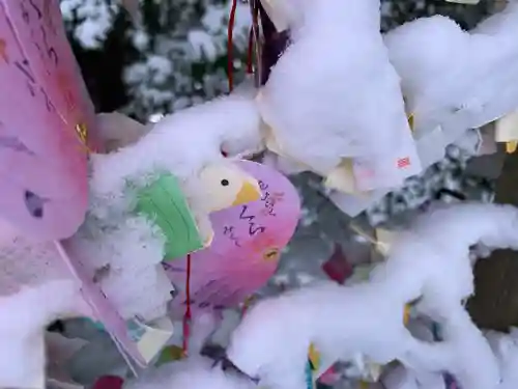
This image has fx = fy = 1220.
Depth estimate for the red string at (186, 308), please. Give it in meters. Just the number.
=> 0.651
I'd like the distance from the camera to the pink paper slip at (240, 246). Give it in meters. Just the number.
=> 0.611
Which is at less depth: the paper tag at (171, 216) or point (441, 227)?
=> paper tag at (171, 216)
